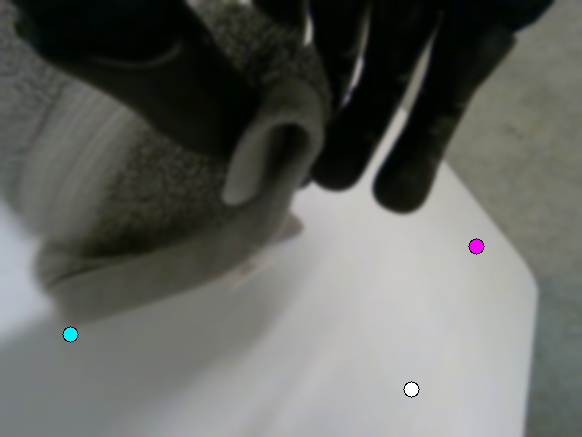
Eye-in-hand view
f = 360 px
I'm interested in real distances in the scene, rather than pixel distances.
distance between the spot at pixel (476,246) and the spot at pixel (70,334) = 51 centimetres
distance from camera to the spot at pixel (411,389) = 30 centimetres
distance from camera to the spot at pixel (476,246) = 51 centimetres
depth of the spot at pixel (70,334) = 18 centimetres
